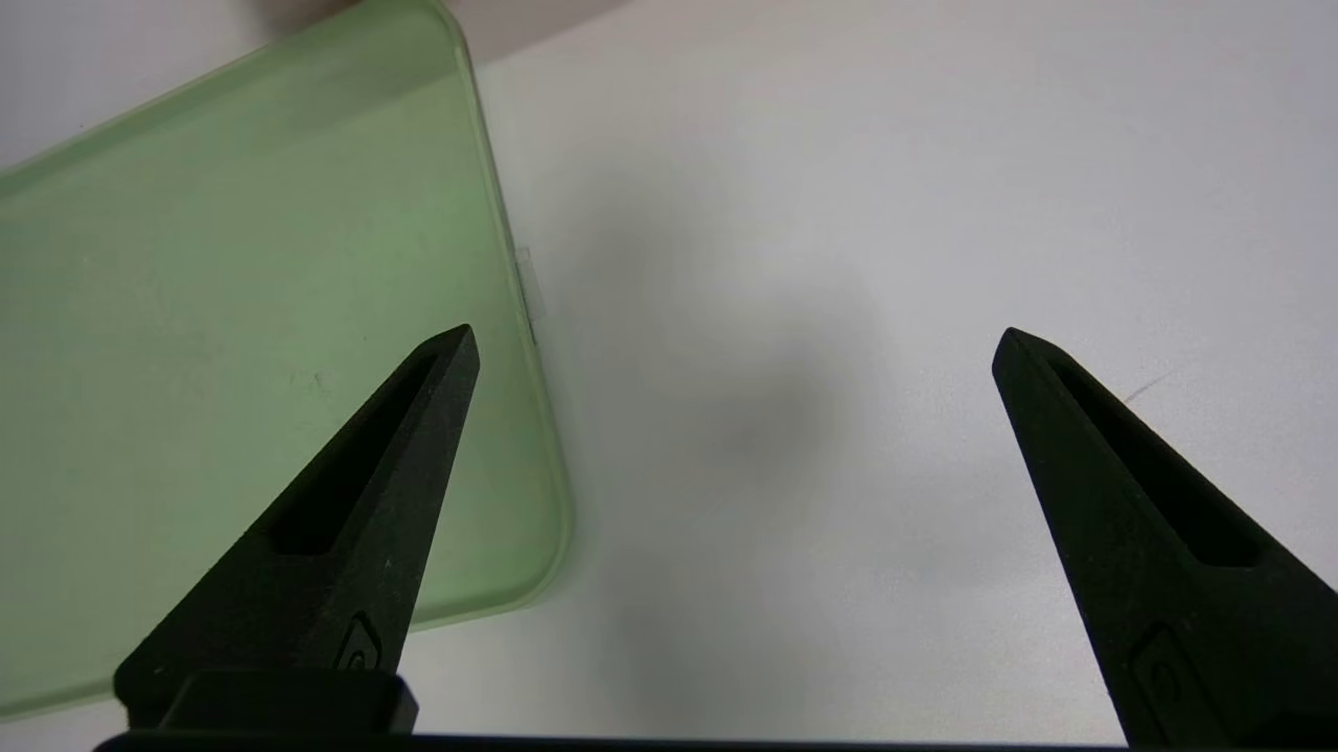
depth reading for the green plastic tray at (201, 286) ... 322 mm
